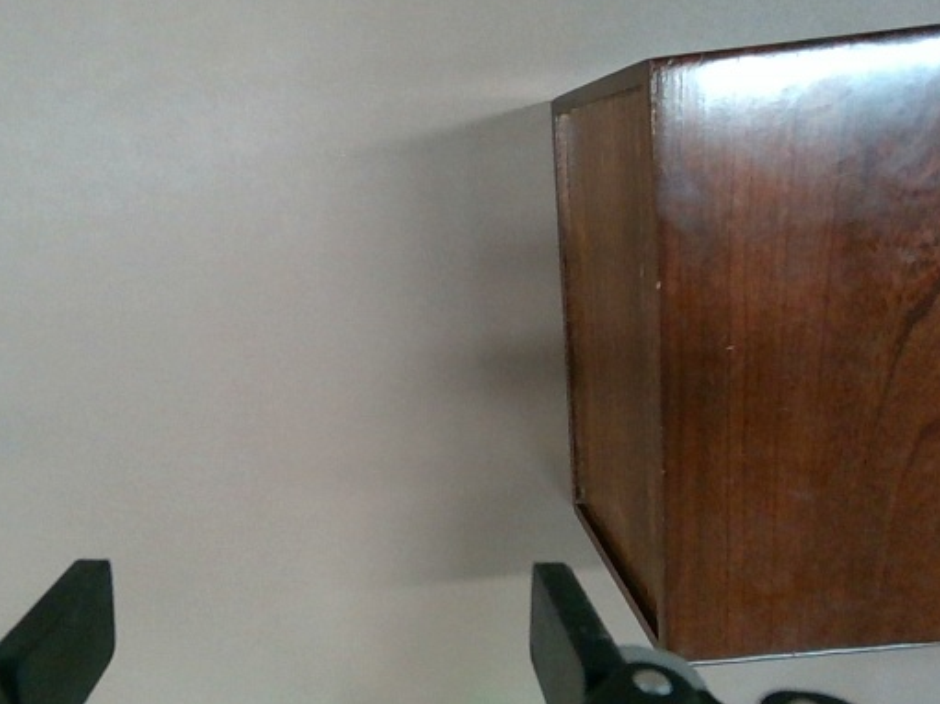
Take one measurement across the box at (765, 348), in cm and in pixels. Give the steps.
Actual span ≈ 33.6 cm
Edges: (748, 50), (783, 652)
Span in pixels = sqrt((783 - 748)^2 + (652 - 50)^2) = 603 px
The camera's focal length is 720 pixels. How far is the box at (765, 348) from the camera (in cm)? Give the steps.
Depth = focal length * actual span / span in pixels = 720 * 33.6 / 603 = 40.1 cm
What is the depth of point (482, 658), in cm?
65.9
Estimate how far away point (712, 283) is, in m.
0.369
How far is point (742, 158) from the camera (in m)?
0.356
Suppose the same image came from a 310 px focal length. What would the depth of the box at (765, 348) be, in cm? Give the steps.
Depth = focal length * actual span / span in pixels = 310 * 33.6 / 603 = 17.3 cm
